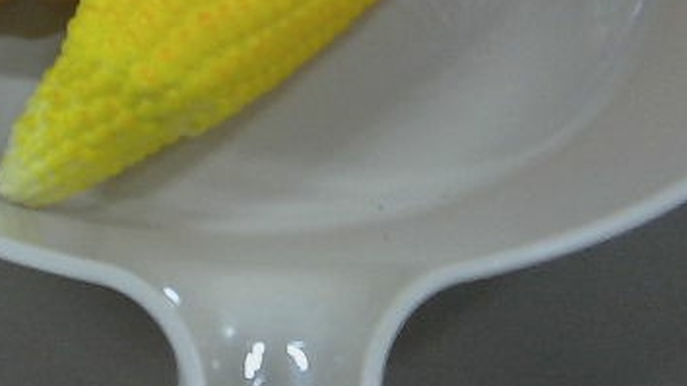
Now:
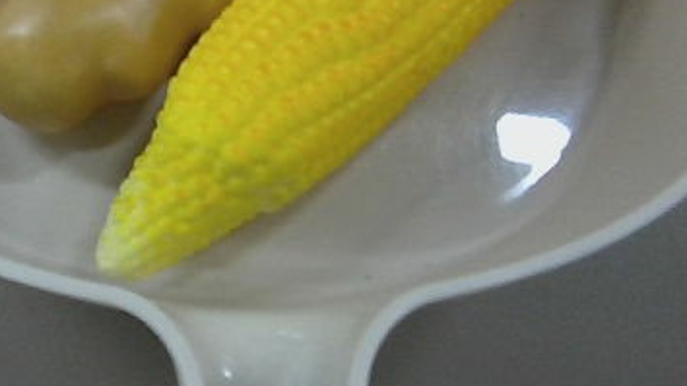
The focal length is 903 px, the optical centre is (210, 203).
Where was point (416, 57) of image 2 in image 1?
moved
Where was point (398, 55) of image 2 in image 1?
moved
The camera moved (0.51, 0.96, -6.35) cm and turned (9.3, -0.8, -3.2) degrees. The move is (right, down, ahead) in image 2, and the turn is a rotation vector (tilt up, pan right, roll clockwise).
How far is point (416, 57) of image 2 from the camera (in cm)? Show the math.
In image 1: it moved, so can't triangulate
Estimated depth ≈ 21.2 cm
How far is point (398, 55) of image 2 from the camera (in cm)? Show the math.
In image 1: it moved, so can't triangulate
Estimated depth ≈ 21.0 cm
